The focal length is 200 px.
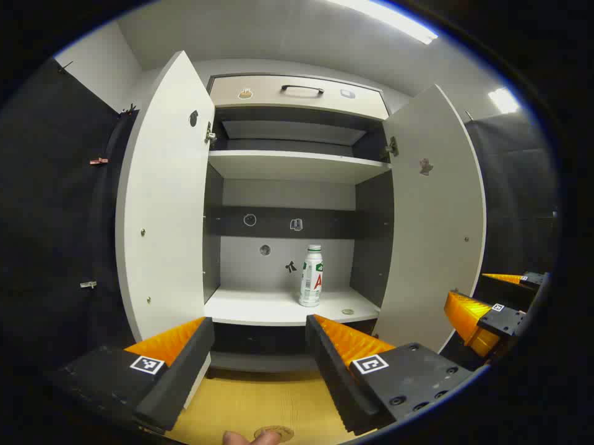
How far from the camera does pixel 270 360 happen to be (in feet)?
1.658

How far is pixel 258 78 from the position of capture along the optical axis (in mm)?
411

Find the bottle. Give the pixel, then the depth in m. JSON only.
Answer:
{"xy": [312, 275], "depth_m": 0.530}

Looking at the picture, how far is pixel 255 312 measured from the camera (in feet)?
1.561

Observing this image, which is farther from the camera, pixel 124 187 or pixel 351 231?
pixel 351 231

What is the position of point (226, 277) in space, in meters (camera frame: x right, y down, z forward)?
(-0.250, 0.227, 0.655)

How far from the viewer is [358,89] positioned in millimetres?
463

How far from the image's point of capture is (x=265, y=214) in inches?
26.94

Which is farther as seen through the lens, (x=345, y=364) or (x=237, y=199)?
(x=237, y=199)

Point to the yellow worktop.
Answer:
(247,402)

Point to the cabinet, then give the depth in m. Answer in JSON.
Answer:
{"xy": [297, 167], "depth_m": 0.543}

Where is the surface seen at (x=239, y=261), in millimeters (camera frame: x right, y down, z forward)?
(-200, 157, 666)

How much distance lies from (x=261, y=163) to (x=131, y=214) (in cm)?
40.1

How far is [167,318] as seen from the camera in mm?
212

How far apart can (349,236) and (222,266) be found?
49.2 cm

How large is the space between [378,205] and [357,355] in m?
0.565

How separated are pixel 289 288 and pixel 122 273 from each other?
0.614 meters

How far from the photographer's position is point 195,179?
334 millimetres

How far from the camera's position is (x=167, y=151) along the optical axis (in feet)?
0.692

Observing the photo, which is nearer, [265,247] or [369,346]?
[369,346]

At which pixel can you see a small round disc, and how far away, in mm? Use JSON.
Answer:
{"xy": [348, 312], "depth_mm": 503}
